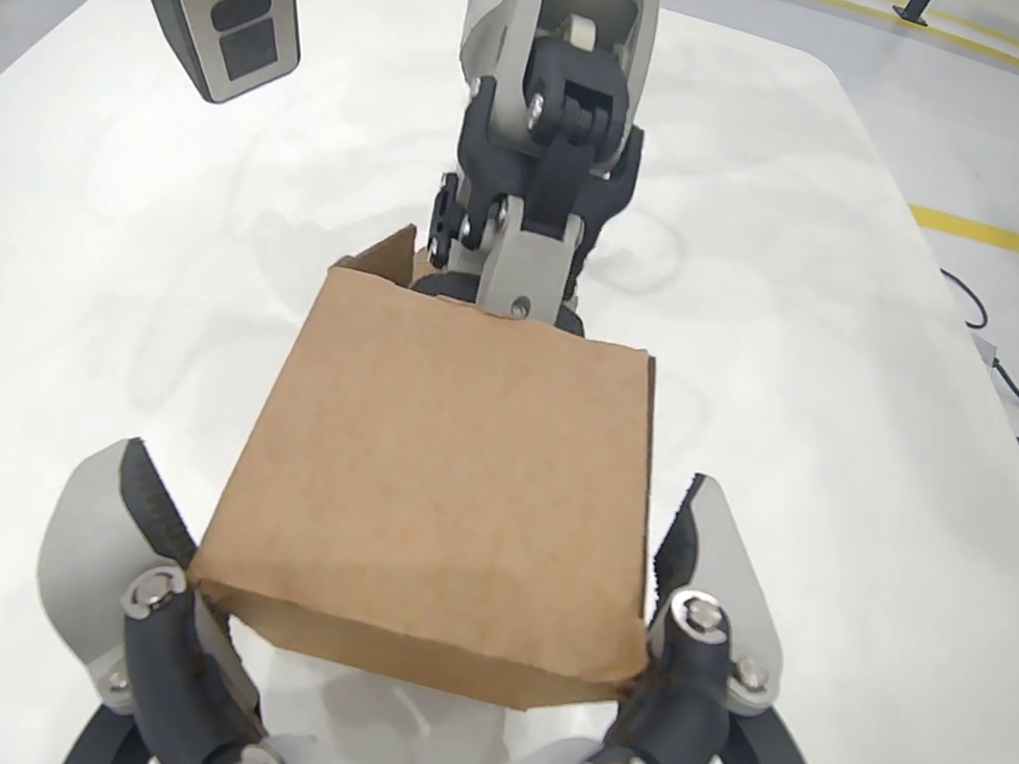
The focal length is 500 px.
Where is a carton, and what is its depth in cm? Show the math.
Pixel: (447, 492)
Edges: (267, 399), (643, 580)
Size in the image = sqrt((643 - 267)**2 + (580 - 399)**2) = 417 px
True size ~ 8.0 cm
Depth = focal length * true size / size in the image = 500 * 8.0 / 417 = 9.6 cm
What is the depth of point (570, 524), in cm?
9.3
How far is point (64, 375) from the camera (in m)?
0.188
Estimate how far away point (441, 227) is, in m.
0.166
